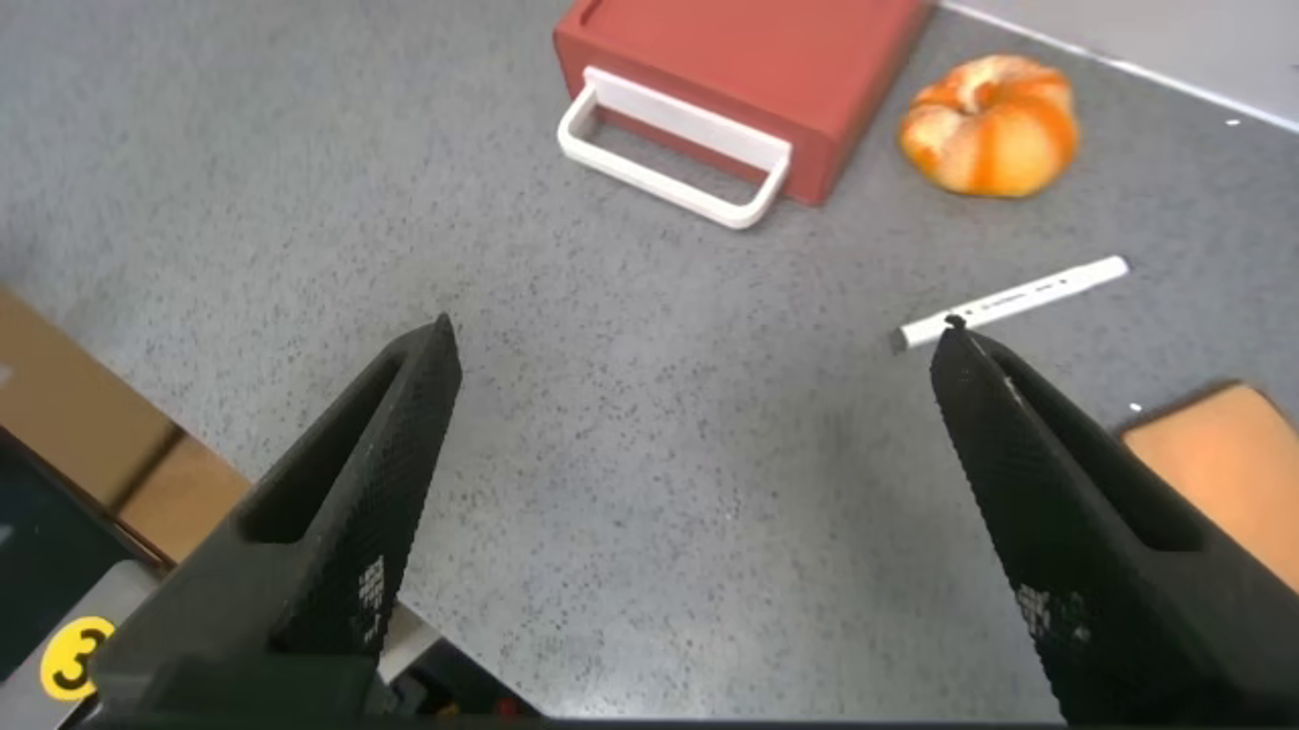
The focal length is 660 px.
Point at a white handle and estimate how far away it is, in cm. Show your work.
Pixel: (611, 92)
Edge pixels: (655, 193), (690, 106)
Apparent size = sqrt((690 - 655)**2 + (193 - 106)**2) = 94 px
Actual size ~ 6.0 cm
Distance from the camera = focal length * actual size / apparent size = 660 * 6.0 / 94 = 42.1 cm
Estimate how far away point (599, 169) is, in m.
0.435
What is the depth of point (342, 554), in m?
0.076
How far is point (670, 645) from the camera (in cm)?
36.5
